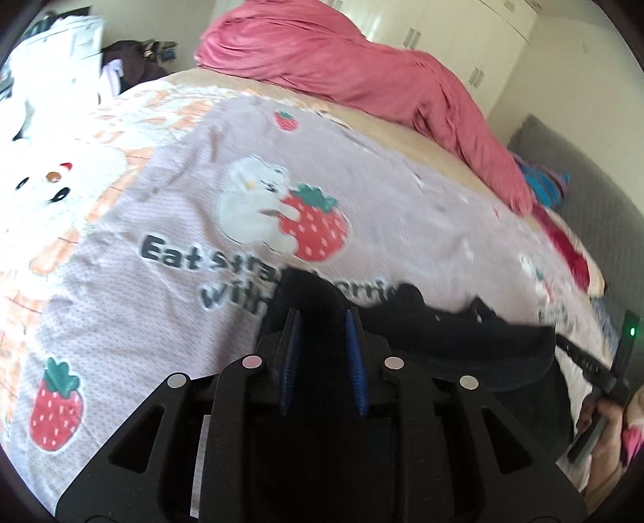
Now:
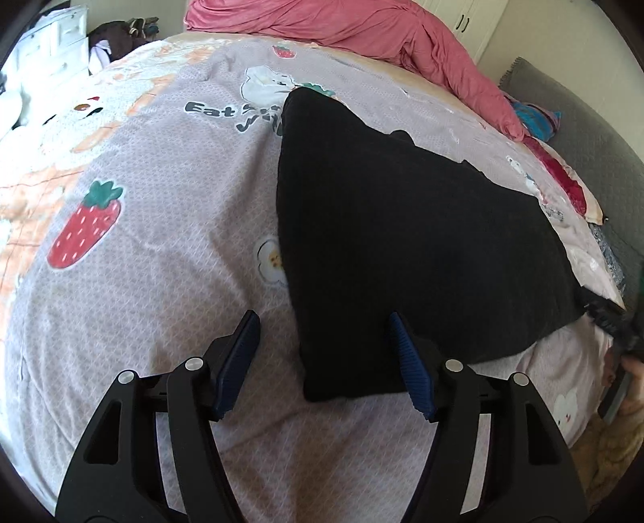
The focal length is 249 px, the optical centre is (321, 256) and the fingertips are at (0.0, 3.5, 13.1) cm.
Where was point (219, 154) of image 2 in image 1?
[177, 352]
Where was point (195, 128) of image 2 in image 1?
[151, 293]
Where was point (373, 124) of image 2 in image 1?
[378, 265]
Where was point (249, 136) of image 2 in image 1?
[214, 323]
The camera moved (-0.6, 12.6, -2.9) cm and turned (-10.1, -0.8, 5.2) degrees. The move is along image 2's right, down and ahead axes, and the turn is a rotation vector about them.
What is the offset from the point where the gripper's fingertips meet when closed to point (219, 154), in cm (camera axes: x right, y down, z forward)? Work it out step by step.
In image 1: (177, 352)
Lens distortion: too large to triangulate
Estimated depth ≈ 17.3 cm
Right of the camera ≈ -8.1 cm
Down from the camera ≈ -8.1 cm
Offset = (right, down, depth) - fingertips = (-8.1, -8.1, 17.3) - (0.0, 3.5, 13.1) = (-8.1, -11.6, 4.2) cm
Is that point where the fingertips would close? no
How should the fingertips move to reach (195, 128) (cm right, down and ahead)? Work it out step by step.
In image 1: (151, 293)
Lens distortion: too large to triangulate
Estimated depth ≈ 18.1 cm
Right of the camera ≈ -11.3 cm
Down from the camera ≈ -11.5 cm
Offset = (right, down, depth) - fingertips = (-11.3, -11.5, 18.1) - (0.0, 3.5, 13.1) = (-11.3, -15.0, 5.0) cm
Is that point where the fingertips would close? no
